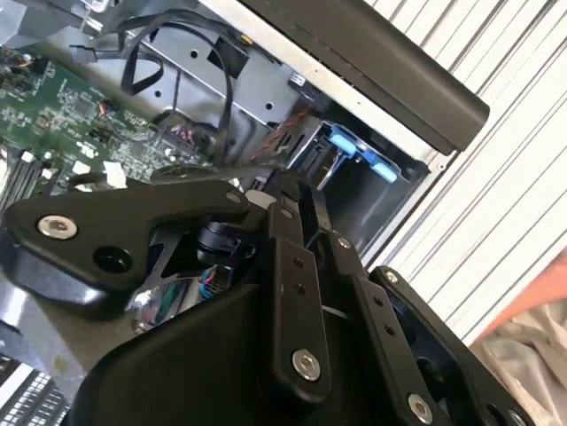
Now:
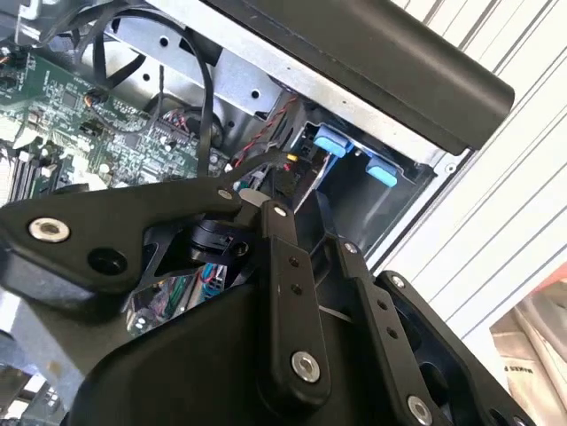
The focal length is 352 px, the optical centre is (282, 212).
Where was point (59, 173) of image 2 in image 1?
[58, 177]
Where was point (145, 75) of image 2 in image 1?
[157, 92]
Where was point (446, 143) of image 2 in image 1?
[439, 144]
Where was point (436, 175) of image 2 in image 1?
[429, 172]
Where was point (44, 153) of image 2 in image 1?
[47, 157]
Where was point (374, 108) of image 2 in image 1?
[382, 110]
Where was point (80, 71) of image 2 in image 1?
[96, 82]
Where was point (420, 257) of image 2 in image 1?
hidden
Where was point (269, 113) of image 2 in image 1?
[280, 124]
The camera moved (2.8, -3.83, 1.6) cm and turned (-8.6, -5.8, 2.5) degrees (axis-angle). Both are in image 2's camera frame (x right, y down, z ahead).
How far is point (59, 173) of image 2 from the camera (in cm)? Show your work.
In image 1: (58, 177)
Lens distortion: small
Without the rotation = (58, 177) rotated by (8.6, 5.8, -2.5) degrees = (98, 135)
Shift in x = 98 - 59 = 39 px
Pixels from centre = 98 - 282 = -184 px
Depth = (focal length · move right - pixels from centre · move ahead) / shift = (352 · 2.8 - (-184) · 1.6) / 39 = (985.6 - (-294.4)) / 39 = 1280 / 39 = 32.8 cm
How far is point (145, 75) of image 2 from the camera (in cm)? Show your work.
In image 1: (157, 92)
Lens distortion: small
Without the rotation = (157, 92) rotated by (8.6, 5.8, -2.5) degrees = (183, 40)
Shift in x = 183 - 145 = 38 px
Pixels from centre = 183 - 282 = -99 px
Depth = (focal length · move right - pixels from centre · move ahead) / shift = (352 · 2.8 - (-99) · 1.6) / 38 = (985.6 - (-158.4)) / 38 = 1144 / 38 = 30.1 cm
